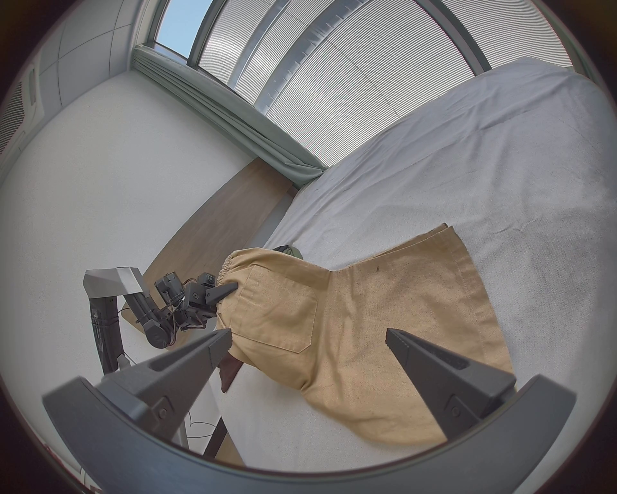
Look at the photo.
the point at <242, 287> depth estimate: 26 centimetres
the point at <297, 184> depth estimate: 136 centimetres
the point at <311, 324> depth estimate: 28 centimetres
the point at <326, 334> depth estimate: 27 centimetres
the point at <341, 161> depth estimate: 104 centimetres
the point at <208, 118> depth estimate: 108 centimetres
